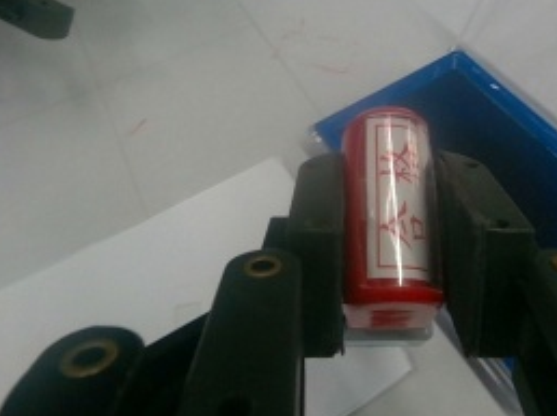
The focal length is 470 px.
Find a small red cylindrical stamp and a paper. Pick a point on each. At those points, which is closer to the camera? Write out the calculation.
Small red cylindrical stamp: at (387, 208), depth ≈ 9.0 cm
Paper: at (158, 264), depth ≈ 18.8 cm
Depths: 9.0 < 18.8
Closer: small red cylindrical stamp
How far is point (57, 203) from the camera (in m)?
0.210
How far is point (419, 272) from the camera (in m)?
0.085
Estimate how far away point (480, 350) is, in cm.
7.7
